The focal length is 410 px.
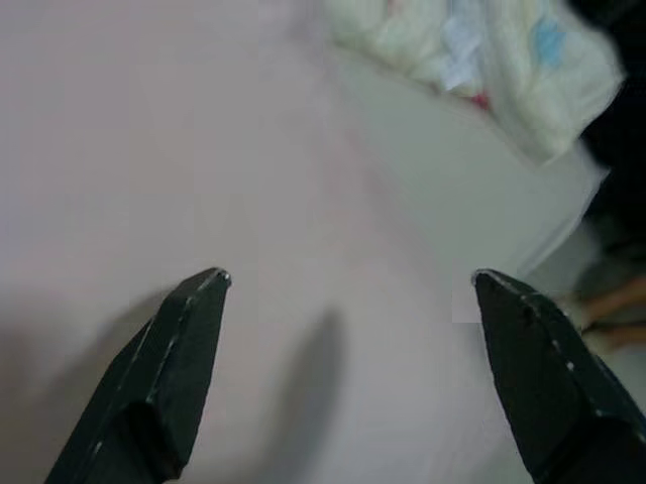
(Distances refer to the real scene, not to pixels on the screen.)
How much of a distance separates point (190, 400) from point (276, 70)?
0.586 feet

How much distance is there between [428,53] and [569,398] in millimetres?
696

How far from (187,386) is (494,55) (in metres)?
0.780

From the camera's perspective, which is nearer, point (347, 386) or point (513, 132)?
point (347, 386)

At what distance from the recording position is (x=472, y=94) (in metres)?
0.734

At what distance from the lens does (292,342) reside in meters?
0.147

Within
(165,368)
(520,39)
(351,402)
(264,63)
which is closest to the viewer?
(165,368)

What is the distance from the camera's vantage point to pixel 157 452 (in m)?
0.073

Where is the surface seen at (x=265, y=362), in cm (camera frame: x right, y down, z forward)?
(-2.0, 4.1, 13.8)

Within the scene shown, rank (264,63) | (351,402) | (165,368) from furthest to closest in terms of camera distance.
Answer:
(264,63) → (351,402) → (165,368)

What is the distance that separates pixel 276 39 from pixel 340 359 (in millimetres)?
174

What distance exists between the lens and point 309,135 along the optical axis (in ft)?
0.668

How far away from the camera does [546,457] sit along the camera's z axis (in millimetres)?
76

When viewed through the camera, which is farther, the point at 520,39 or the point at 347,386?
the point at 520,39

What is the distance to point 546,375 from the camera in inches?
3.05

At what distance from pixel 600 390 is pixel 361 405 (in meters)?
0.097

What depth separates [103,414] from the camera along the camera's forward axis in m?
0.064

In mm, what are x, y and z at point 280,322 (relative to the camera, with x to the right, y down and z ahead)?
(-17, 29, 147)

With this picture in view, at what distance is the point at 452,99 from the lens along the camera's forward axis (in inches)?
28.22

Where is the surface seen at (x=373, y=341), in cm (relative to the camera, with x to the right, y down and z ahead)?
(1.9, 4.1, 16.7)

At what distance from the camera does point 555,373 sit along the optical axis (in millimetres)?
75

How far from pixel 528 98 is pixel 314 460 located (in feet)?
2.474

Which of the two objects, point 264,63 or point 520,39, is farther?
point 520,39
